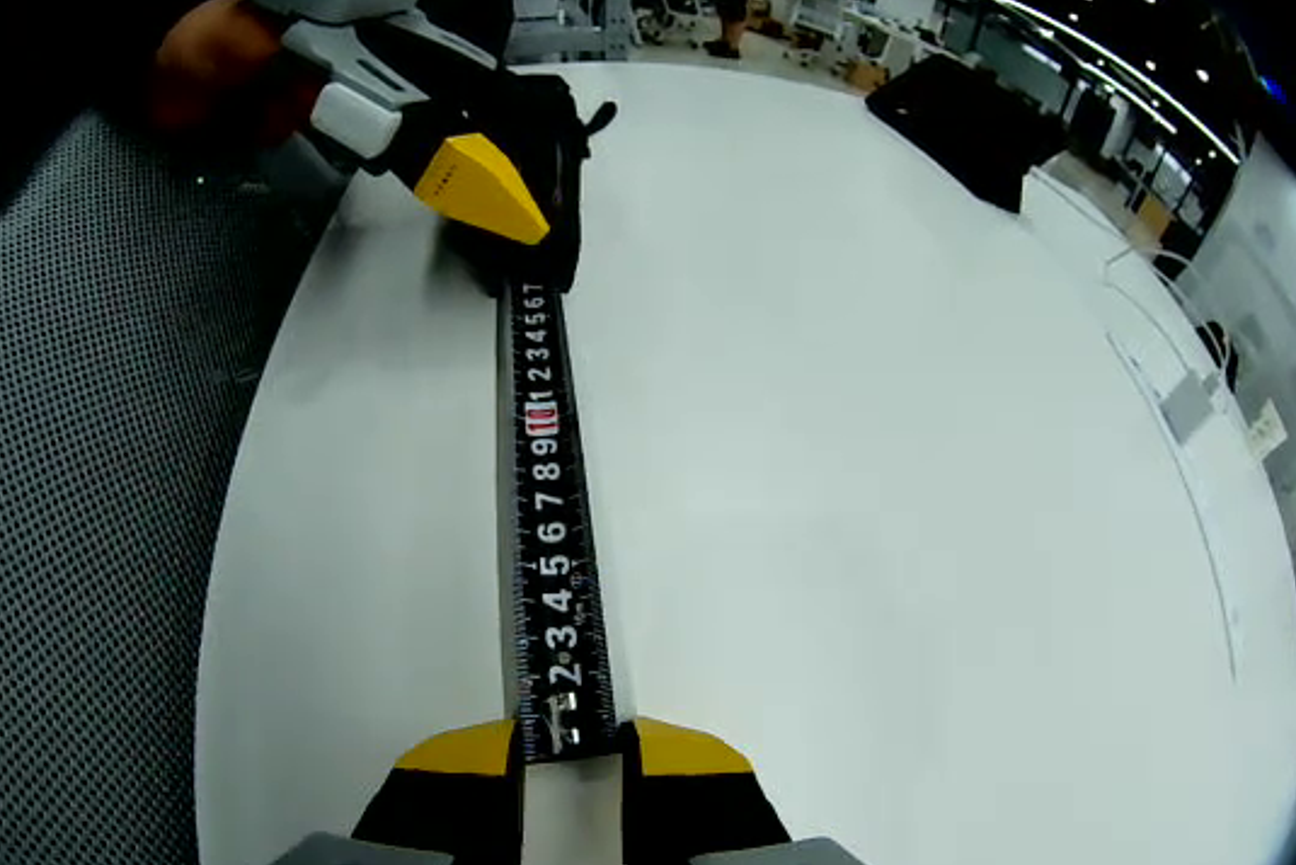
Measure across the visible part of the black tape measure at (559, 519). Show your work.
True size ≈ 2.2 cm
Endpoints: (511, 526), (590, 516)
Size in pixels = √((590 - 511)² + (526 - 516)²) = 80 px
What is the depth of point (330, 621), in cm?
13.7
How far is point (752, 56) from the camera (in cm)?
262.7
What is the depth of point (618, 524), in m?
0.15
